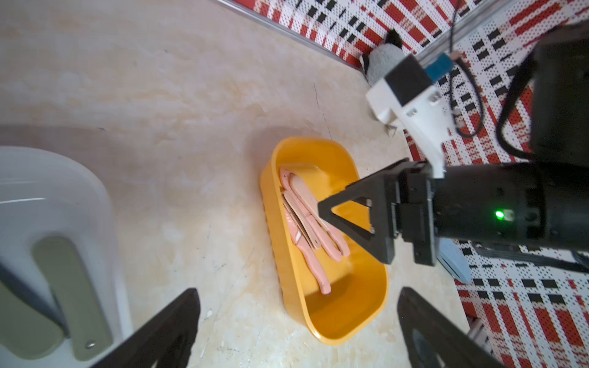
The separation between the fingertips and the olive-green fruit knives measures 20.3 cm.
